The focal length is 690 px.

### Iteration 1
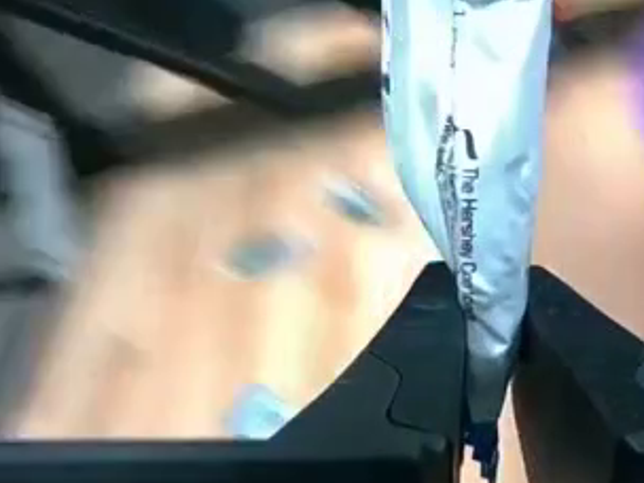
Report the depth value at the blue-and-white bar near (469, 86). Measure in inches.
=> About 3.3 inches.
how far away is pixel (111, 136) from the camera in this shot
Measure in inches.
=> About 28.3 inches.
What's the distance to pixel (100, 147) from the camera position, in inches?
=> About 27.7 inches.
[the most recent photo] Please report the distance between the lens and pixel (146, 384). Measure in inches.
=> About 20.7 inches.
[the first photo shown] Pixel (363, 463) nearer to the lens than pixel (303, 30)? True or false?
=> True.

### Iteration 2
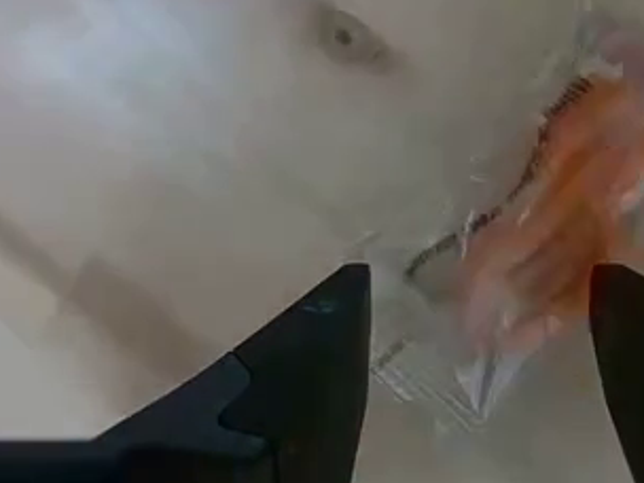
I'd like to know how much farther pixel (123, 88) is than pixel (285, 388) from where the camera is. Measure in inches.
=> About 2.7 inches.
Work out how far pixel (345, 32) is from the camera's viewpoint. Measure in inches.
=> About 4.8 inches.
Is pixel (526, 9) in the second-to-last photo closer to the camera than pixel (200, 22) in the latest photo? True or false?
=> True.
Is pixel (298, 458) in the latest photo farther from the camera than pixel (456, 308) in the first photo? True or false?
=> False.
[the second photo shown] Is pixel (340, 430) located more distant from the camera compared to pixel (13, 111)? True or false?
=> False.
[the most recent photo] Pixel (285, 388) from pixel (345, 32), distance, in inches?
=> About 3.0 inches.
